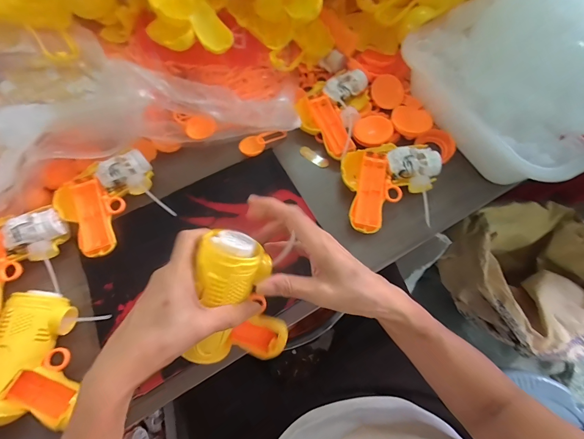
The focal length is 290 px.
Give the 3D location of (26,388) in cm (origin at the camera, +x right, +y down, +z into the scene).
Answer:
(-29.1, 18.5, 31.7)

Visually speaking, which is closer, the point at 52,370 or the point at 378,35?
the point at 52,370

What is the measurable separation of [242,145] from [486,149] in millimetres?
345

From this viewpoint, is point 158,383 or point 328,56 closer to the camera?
point 158,383

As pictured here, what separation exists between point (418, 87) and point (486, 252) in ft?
1.37

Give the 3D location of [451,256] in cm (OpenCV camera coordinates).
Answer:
(39.4, 9.2, 71.6)

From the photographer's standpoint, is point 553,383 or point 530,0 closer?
point 530,0

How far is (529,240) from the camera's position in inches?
32.59

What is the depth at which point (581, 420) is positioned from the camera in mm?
584

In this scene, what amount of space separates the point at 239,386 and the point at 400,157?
0.42m

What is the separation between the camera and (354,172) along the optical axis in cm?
43.5

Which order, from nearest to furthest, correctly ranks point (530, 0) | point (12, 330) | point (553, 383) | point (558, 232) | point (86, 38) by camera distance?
1. point (12, 330)
2. point (530, 0)
3. point (86, 38)
4. point (553, 383)
5. point (558, 232)

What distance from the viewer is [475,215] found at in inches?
28.00

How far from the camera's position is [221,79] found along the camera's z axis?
0.48 meters

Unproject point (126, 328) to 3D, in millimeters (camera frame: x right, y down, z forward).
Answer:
(-129, 85, 227)

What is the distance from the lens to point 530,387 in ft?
1.99

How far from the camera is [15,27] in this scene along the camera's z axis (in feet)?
1.30

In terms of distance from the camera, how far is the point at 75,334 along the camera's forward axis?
13.97 inches

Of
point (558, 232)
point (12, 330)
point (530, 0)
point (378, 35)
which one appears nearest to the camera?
point (12, 330)

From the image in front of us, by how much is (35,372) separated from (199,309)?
8.87 inches

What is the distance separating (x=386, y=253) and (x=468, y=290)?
374 millimetres

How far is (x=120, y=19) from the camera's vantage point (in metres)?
0.44

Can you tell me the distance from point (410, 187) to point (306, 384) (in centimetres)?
36.6
